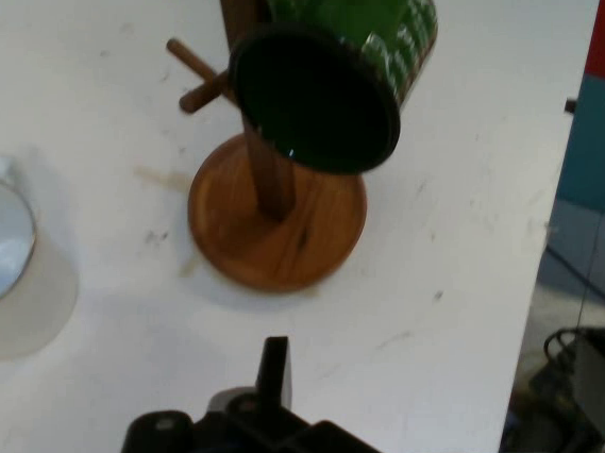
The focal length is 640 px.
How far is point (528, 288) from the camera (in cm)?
51.3
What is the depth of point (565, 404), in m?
0.891
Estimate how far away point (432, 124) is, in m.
0.582
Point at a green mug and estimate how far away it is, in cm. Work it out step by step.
Position in the image: (323, 78)
Edges: (231, 81), (415, 81)
Span in the image = 415 - 231 = 184 px
Real span ≈ 9.1 cm
Distance from the camera = focal length × real span / span in the image = 640 × 9.1 / 184 = 31.7 cm
